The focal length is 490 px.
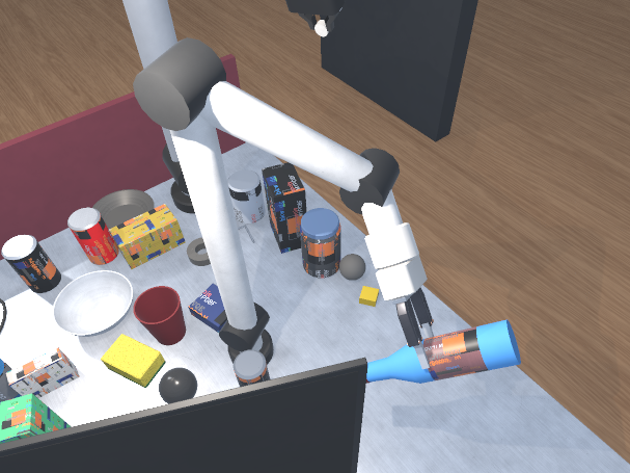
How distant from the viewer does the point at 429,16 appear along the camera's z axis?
1989 millimetres

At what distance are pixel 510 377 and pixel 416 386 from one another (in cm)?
17.5

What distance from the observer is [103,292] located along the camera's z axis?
104.0 centimetres

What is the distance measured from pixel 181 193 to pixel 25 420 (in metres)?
0.629

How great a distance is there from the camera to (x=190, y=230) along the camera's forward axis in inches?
45.87

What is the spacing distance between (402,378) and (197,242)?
607 millimetres

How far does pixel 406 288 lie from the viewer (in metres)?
0.637

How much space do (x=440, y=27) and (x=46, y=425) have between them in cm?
189.1

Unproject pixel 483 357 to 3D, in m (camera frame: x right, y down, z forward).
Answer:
(0.219, 0.157, 0.625)

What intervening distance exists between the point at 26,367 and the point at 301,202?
0.584m

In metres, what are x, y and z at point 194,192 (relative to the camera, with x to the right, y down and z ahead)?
(-0.145, -0.052, 0.597)

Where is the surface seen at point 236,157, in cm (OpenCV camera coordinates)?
(-21.3, -21.2, 133.8)

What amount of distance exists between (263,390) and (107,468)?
190mm

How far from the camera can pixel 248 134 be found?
0.549 metres

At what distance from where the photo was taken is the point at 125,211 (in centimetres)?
120.9

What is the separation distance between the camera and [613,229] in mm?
1912

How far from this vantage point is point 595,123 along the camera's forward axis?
236.6 centimetres

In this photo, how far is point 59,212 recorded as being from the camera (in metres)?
1.209
